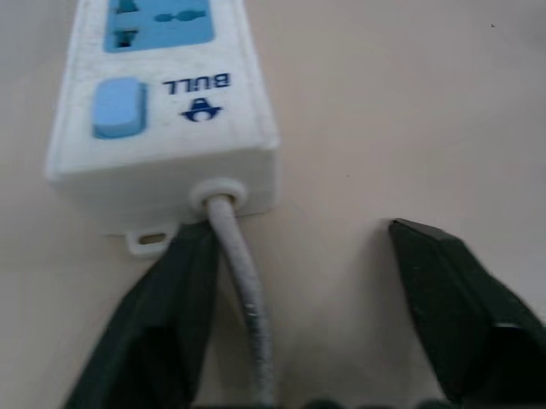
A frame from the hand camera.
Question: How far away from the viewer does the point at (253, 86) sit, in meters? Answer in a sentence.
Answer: The range from the camera to the point at (253, 86) is 0.096 m.

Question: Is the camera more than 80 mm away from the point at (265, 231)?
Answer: Yes

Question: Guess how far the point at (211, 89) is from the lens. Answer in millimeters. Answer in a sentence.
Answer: The depth of the point at (211, 89) is 95 mm.

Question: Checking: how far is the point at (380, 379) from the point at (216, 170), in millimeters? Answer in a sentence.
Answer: The straight-line distance between the point at (380, 379) and the point at (216, 170) is 73 mm.

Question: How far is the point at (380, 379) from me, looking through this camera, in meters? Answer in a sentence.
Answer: In camera coordinates, the point at (380, 379) has a depth of 0.093 m.

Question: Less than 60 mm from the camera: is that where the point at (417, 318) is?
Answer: No

